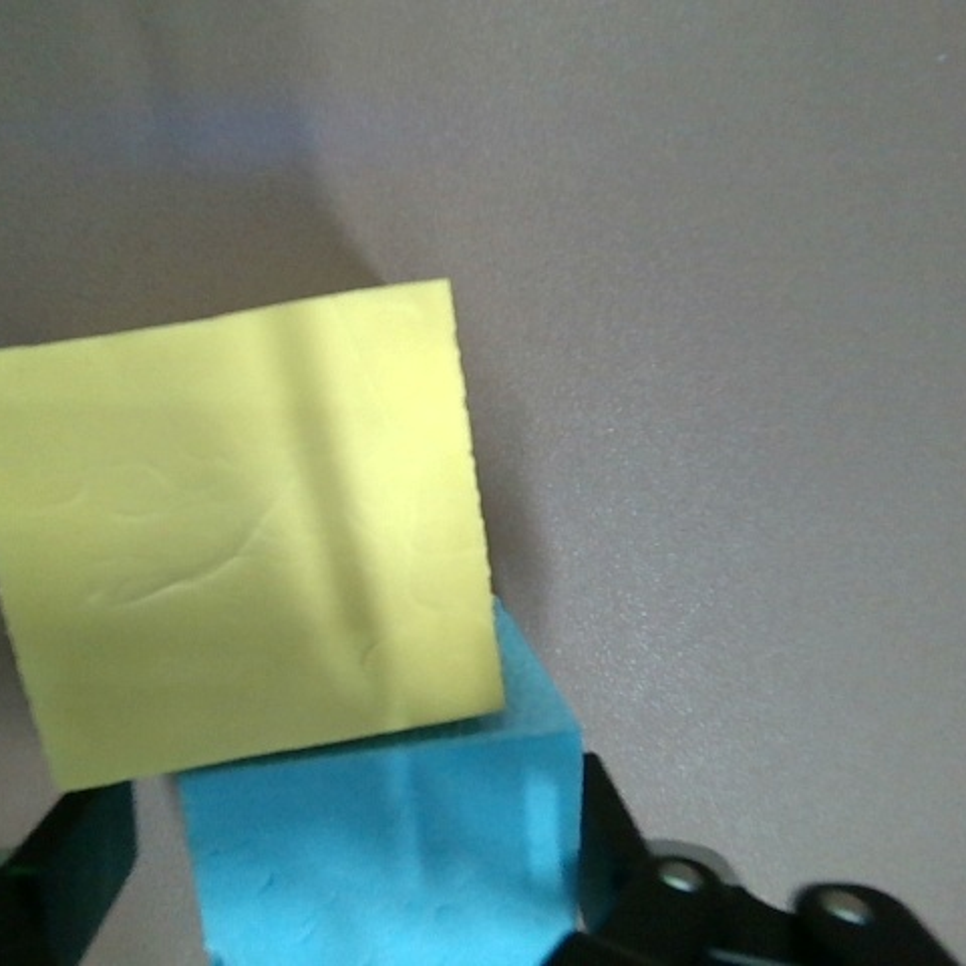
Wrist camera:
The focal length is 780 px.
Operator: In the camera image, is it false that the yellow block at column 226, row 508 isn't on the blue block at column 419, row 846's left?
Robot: yes
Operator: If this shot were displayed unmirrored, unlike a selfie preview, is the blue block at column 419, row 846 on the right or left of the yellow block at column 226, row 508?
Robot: right
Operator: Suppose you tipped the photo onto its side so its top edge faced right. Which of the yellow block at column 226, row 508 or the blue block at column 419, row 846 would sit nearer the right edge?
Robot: the yellow block
